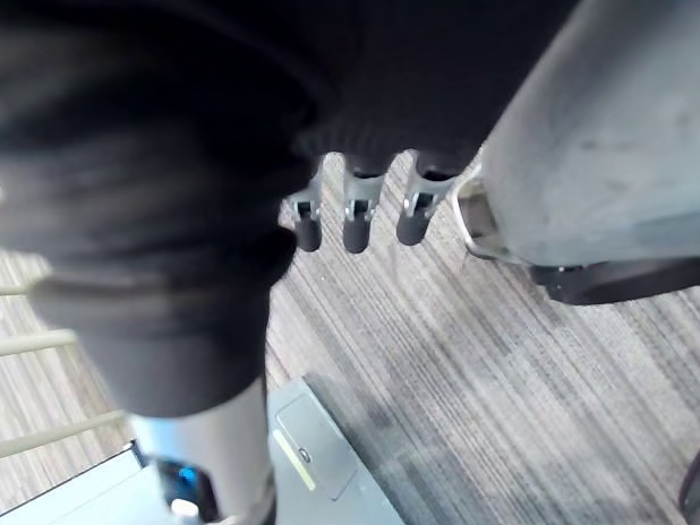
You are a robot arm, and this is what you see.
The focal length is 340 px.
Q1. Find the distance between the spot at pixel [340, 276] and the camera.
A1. 52.6 centimetres from the camera.

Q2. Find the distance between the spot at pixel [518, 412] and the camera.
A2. 44.4 centimetres from the camera.

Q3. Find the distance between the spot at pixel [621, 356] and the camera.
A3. 39.9 centimetres from the camera.

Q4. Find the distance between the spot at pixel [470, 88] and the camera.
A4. 6.3 centimetres from the camera.

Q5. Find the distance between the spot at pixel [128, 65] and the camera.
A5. 3.5 centimetres from the camera.

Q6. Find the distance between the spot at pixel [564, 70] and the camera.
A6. 11.9 centimetres from the camera.

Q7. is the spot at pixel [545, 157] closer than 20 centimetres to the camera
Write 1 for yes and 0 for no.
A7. 1

